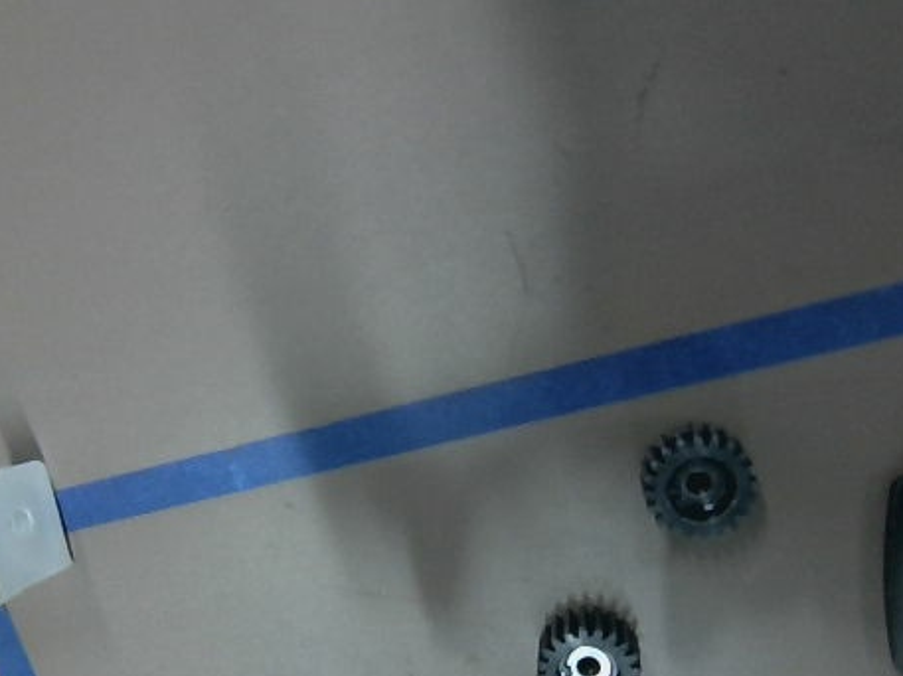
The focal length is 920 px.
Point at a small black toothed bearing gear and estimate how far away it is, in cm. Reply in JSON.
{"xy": [587, 645], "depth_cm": 19.5}
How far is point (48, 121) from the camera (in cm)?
18.3
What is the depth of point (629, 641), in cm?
19.6
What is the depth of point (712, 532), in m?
0.182
